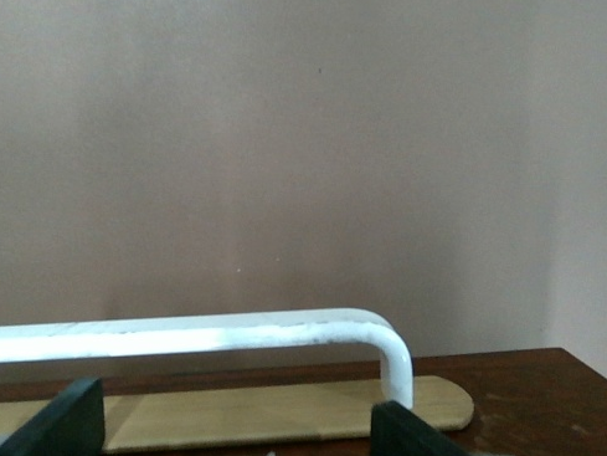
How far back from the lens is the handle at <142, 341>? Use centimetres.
15.5 centimetres.

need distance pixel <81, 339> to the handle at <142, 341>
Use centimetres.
2.0 centimetres.

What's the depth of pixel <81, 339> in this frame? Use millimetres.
154 millimetres.

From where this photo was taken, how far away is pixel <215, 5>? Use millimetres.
259 millimetres.

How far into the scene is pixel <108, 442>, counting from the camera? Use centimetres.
15.3 centimetres.

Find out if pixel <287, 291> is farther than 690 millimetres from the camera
No.

